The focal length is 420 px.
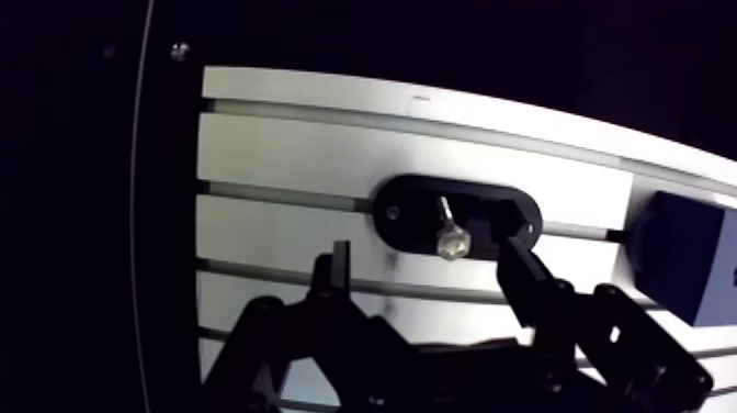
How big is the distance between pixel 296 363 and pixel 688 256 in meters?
0.268

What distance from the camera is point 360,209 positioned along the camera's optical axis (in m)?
0.252

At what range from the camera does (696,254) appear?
0.194m

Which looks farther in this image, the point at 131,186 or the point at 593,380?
the point at 131,186

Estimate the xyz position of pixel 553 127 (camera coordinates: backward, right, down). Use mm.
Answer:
(-236, 124, -51)

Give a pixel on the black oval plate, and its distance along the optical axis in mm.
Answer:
(408, 227), 235 mm

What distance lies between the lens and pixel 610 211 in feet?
0.804

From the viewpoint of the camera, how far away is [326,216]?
0.248 metres

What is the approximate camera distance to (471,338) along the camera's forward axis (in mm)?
264

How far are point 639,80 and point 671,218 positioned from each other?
0.314 ft

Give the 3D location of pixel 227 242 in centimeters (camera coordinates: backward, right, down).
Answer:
(-25.2, -7.7, 1.9)

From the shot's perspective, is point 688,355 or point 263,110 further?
point 263,110

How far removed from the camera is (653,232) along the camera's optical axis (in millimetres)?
235

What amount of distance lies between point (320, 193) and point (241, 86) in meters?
0.080

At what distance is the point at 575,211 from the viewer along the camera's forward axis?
24.5cm

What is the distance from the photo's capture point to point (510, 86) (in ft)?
0.766

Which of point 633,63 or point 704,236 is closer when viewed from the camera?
point 704,236

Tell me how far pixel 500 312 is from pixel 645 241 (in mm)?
115
